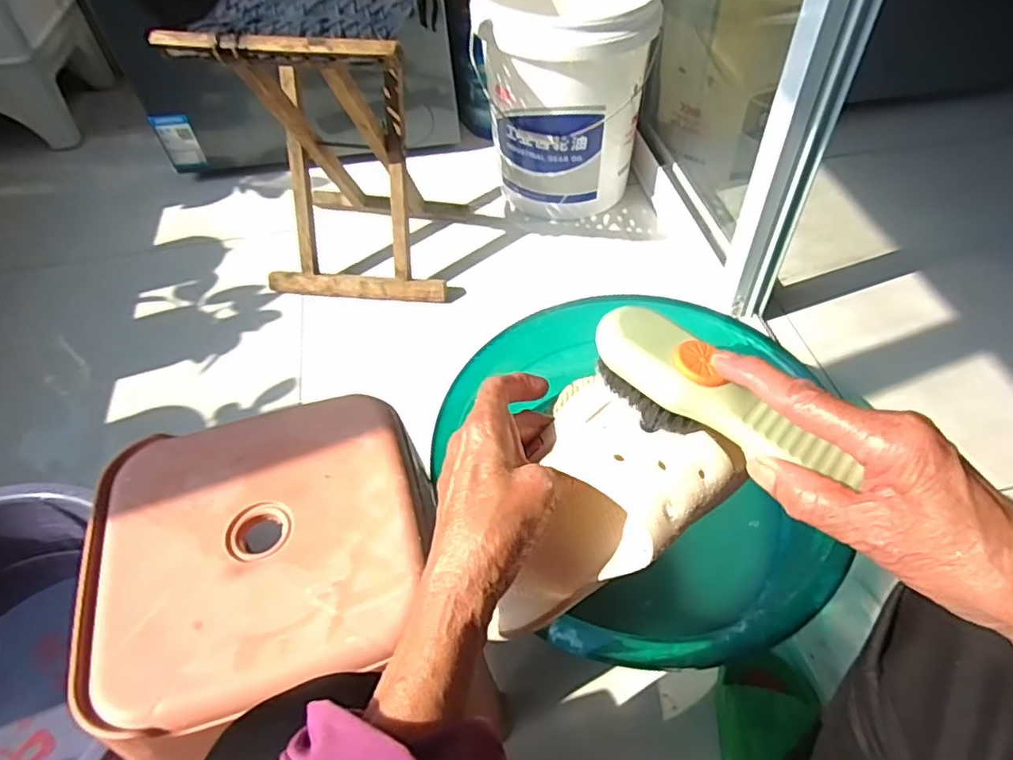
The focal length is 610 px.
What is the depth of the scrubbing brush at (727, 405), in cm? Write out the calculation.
Edge pixels: (602, 317), (859, 488)
Physical size across the view ≈ 14.8 cm
Apparent size = sqrt((859 - 602)^2 + (488 - 317)^2) = 309 px
Distance = focal length * physical size / apparent size = 610 * 14.8 / 309 = 29.2 cm
